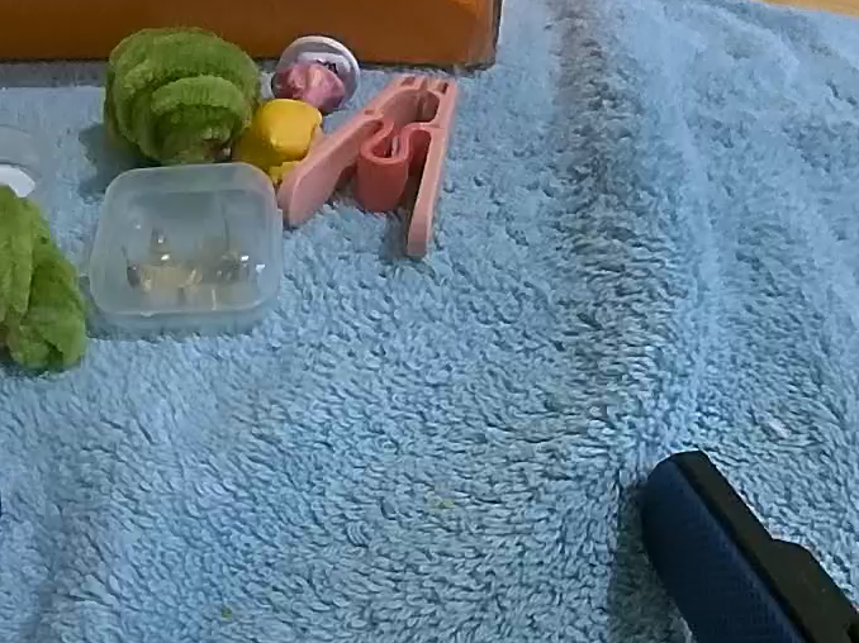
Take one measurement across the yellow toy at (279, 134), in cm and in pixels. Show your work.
Real size ≈ 1.7 cm
Endpoints: (259, 170), (299, 101)
Apparent size = √((299 - 259)² + (170 - 101)²) = 80 px
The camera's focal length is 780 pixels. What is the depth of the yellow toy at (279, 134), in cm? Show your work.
Depth = focal length × real size / apparent size = 780 × 1.7 / 80 = 16.6 cm
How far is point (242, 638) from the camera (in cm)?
9.2
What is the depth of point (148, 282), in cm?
14.2
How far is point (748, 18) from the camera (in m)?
0.263
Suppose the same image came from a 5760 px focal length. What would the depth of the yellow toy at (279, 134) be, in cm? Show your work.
Depth = focal length × real size / apparent size = 5760 × 1.7 / 80 = 122.4 cm
